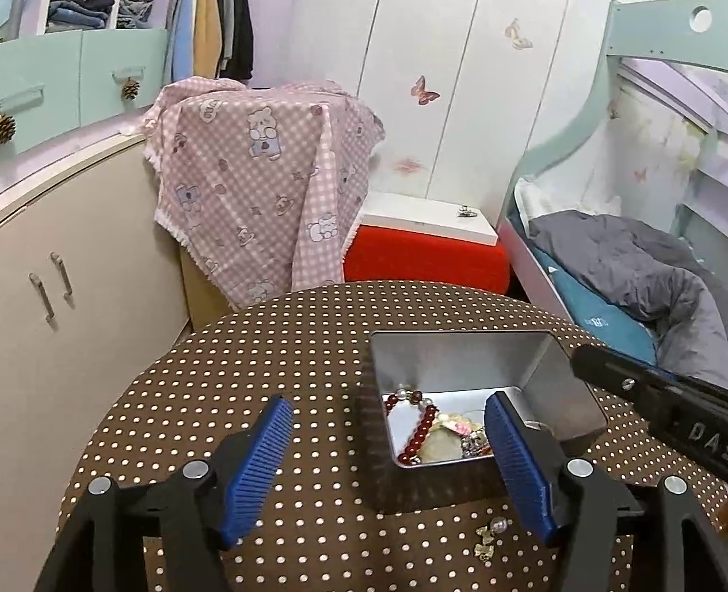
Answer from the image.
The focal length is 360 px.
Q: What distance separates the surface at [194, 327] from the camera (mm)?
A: 1140 mm
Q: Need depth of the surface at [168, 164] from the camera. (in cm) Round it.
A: 77 cm
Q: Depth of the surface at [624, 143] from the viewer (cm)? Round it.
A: 127 cm
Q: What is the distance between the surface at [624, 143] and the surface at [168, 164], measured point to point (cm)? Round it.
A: 185 cm
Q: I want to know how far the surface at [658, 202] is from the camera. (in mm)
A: 1390 mm
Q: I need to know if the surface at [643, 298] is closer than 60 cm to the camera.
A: No
